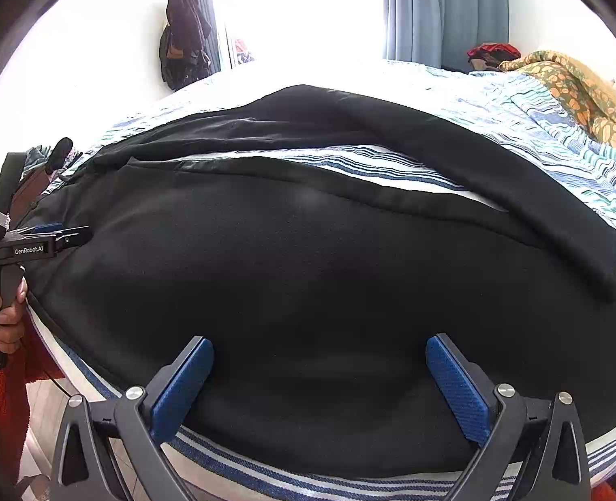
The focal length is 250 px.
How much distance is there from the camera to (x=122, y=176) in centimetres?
21.0

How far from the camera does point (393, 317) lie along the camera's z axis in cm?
9.3

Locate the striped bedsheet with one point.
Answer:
[517,121]

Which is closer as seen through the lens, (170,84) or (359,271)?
(359,271)

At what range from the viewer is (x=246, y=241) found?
119 mm

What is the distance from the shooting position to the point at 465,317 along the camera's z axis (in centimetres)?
8.8

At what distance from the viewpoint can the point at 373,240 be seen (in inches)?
4.61

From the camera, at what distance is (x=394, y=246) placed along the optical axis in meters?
0.11

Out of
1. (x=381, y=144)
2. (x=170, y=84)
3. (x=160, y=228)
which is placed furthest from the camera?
(x=170, y=84)

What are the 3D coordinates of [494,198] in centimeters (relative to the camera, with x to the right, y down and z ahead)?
(12.8, -3.8, 13.6)

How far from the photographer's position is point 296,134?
23.4 cm

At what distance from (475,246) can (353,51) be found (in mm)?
2542

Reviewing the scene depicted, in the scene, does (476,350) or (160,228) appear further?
(160,228)

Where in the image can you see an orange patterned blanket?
(577, 93)

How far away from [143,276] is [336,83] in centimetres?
65.6

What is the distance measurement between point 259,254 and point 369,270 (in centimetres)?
5.0

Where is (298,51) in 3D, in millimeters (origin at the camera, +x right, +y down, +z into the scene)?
(-122, -2164, 2084)

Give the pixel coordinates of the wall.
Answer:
[129, 45]

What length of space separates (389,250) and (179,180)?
6.36 inches

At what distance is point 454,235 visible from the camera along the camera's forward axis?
11.6 cm
